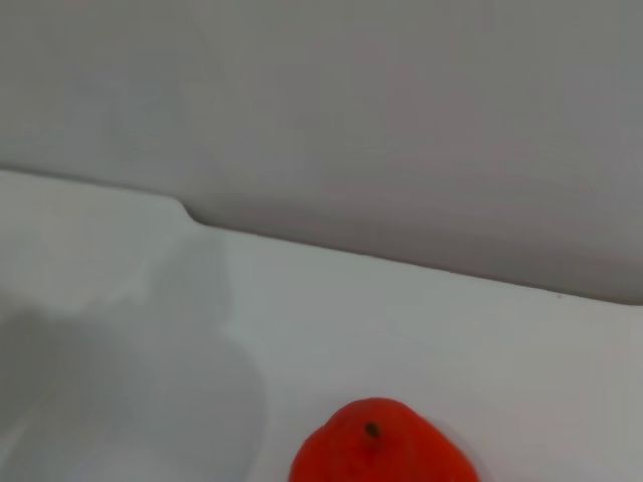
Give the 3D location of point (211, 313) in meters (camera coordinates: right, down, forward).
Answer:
(-0.078, 0.048, 0.408)

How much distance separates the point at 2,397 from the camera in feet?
1.32

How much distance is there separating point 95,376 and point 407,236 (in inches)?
8.84

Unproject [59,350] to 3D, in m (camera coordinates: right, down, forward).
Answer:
(-0.182, 0.074, 0.417)

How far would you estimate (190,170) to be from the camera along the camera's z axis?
47.4 cm

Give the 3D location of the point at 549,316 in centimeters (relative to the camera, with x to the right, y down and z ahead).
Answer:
(12.8, 4.3, 35.5)

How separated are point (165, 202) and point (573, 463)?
1.171ft

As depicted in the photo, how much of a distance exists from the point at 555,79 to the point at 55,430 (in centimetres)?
34.1

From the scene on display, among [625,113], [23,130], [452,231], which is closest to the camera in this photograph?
[625,113]

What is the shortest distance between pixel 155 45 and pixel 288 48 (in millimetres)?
100

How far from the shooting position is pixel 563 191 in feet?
1.09

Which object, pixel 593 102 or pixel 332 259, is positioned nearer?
pixel 593 102

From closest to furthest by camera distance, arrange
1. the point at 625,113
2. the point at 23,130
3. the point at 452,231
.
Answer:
1. the point at 625,113
2. the point at 452,231
3. the point at 23,130

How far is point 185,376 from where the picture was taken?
1.239 feet

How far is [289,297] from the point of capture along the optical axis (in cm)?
40.3

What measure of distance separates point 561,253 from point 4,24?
16.25 inches

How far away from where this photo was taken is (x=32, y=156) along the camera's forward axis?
1.880 feet

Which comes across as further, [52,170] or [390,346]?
[52,170]

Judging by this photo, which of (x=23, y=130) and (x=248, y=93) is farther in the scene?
(x=23, y=130)

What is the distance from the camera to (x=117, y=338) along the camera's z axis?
413 millimetres

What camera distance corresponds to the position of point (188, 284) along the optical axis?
0.43 meters

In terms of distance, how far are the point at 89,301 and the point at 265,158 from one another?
16.6 centimetres

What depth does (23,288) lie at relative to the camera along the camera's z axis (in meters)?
0.47
